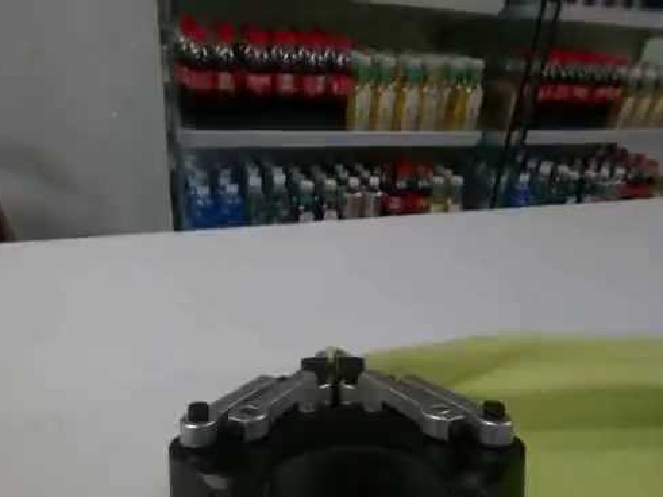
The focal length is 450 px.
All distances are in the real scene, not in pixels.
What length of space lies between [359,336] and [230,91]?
0.927 m

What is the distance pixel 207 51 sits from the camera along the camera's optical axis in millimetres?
1050

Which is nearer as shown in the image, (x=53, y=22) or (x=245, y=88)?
(x=245, y=88)

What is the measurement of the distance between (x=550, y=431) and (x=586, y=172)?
5.501ft

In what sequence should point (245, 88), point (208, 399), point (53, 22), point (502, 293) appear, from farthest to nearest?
point (53, 22) > point (245, 88) > point (502, 293) > point (208, 399)

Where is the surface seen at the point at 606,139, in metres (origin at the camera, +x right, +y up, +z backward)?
(0.940, 0.372, -1.578)

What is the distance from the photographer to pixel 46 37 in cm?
135.7

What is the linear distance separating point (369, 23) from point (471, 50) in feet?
1.124

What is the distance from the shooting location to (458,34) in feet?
4.801

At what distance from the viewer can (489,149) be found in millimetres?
1390

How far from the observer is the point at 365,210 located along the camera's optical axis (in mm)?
1363

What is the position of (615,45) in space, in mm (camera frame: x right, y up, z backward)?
(1128, 811, -1846)

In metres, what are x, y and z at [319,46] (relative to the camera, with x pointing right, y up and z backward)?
(-0.033, 0.517, -1.145)

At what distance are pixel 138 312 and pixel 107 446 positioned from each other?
12.0 centimetres

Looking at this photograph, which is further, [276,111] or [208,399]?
[276,111]

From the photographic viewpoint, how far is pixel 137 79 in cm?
148.2

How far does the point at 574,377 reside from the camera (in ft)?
0.985

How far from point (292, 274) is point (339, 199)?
98.4 cm

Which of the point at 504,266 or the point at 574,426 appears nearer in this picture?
the point at 574,426

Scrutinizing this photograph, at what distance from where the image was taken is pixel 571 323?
0.365 meters

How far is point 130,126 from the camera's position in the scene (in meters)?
1.542

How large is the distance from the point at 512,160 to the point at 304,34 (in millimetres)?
708

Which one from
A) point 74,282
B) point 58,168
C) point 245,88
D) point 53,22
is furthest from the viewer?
point 58,168
